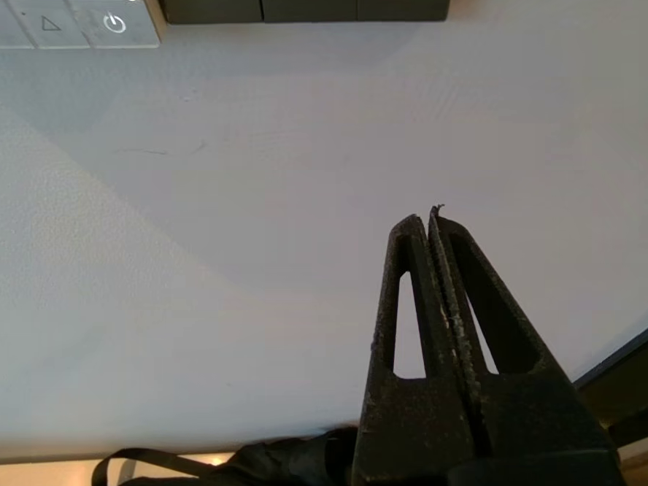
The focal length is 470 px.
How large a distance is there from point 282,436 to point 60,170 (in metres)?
0.507

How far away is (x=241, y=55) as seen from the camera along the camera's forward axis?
0.165 m

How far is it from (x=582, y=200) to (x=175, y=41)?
19.7 cm

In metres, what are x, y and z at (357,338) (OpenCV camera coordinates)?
(0.027, 0.075, 0.364)

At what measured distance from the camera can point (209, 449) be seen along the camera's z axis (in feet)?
2.249

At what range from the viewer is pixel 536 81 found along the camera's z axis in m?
0.170

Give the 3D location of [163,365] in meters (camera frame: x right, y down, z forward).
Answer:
(-0.133, 0.102, 0.401)

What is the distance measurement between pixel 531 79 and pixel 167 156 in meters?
0.149

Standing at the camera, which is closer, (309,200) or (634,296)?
(309,200)

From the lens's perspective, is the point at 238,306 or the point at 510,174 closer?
the point at 510,174

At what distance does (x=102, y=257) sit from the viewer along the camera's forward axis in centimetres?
26.8

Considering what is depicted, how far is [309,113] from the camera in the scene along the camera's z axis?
0.185 m

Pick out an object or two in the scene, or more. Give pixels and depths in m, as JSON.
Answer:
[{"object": "strip", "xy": [23, 22], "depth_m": 0.137}]

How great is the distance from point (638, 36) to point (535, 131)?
4.9 centimetres

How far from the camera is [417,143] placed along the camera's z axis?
0.650 feet

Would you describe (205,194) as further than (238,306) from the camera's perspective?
No

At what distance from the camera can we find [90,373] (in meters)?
0.411

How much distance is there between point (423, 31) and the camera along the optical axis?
0.508 ft
